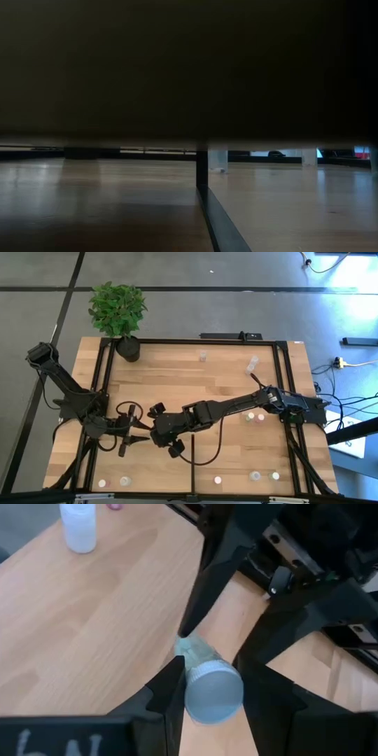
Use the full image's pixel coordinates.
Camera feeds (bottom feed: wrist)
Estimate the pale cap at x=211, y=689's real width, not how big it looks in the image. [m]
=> 0.024 metres
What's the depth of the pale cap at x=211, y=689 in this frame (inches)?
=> 3.6 inches
